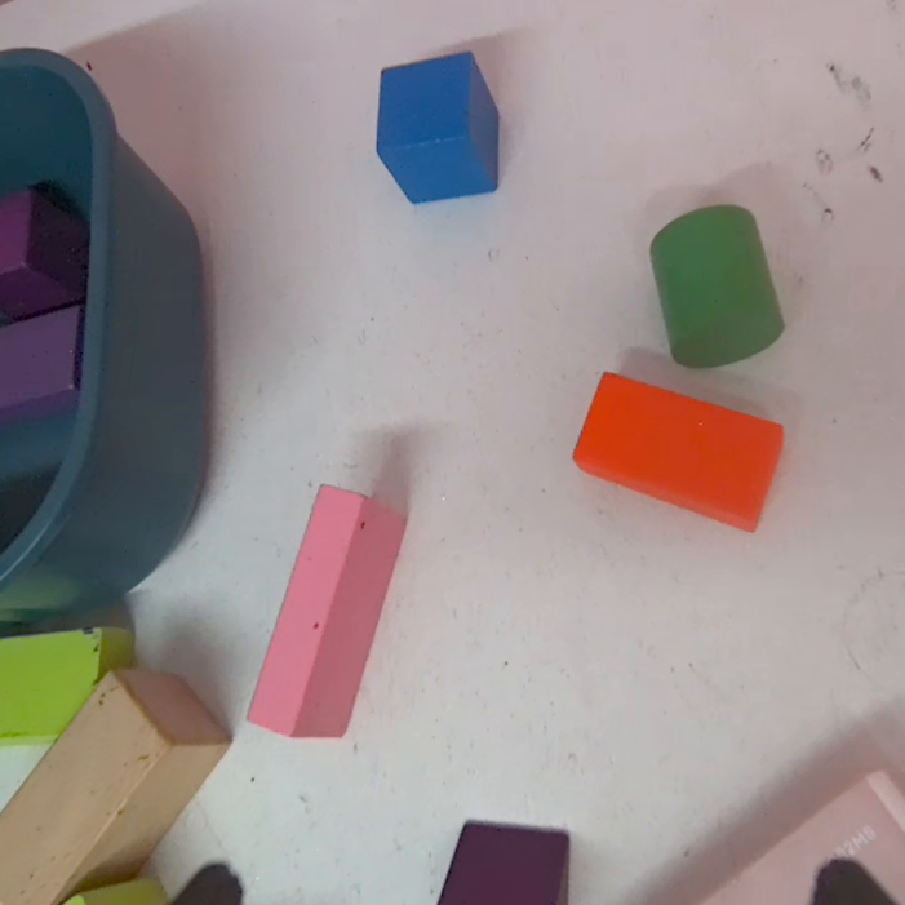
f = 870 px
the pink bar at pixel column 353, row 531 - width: 3 centimeters
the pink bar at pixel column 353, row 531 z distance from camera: 23 centimeters
